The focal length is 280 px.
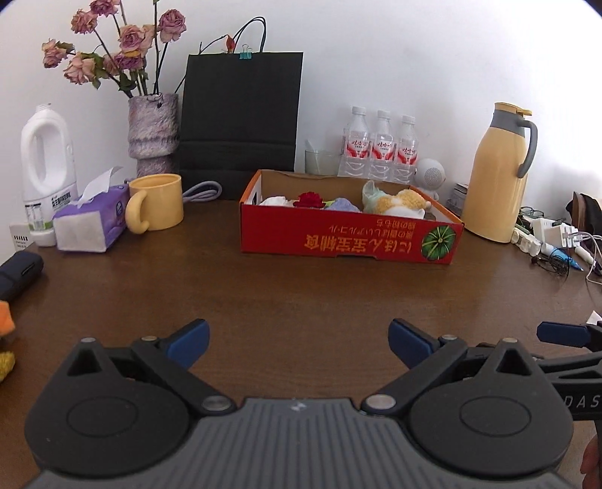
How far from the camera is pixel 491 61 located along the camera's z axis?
52.3 centimetres

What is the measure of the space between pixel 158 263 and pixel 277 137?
354 mm

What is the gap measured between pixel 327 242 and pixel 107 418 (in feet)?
1.155

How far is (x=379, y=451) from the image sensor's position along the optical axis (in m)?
0.043

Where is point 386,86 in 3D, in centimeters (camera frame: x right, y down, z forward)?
(21.7, -41.4, 59.0)

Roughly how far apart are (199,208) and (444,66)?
714mm

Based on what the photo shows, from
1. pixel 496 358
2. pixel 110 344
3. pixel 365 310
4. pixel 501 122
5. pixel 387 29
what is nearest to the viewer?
pixel 496 358

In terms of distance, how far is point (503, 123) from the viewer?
1.471ft

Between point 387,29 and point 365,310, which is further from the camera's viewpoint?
point 387,29

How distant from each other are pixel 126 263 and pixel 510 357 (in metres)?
0.408

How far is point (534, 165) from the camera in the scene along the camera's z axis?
2.162 ft

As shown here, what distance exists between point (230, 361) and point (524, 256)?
624mm

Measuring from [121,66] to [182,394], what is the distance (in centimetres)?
61.9

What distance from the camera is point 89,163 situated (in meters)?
0.654

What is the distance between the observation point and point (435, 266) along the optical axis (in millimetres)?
398

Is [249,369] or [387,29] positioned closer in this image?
[249,369]

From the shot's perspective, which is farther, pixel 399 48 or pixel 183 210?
pixel 399 48

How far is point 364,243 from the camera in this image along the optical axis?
15.13 inches

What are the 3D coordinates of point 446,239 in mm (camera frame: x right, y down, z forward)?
(220, -19, 382)

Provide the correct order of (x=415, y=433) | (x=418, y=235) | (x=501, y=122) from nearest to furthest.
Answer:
(x=415, y=433) → (x=418, y=235) → (x=501, y=122)

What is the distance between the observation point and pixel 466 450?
0.038 metres

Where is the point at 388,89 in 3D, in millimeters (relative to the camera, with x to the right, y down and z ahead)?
(221, -406, 594)

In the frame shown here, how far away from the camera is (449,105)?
0.602 meters
